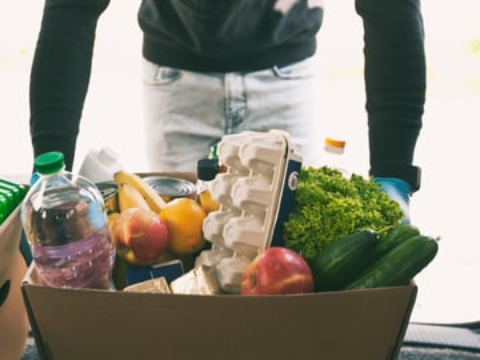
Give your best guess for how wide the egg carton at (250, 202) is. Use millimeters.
93 millimeters.
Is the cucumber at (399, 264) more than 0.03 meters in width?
Yes.
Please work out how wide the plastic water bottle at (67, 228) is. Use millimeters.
95 millimeters.
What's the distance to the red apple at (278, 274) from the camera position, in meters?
1.092 meters.
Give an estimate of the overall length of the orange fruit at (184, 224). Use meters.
0.070 meters.
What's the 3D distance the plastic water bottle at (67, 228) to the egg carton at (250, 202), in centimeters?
21.6 centimeters.
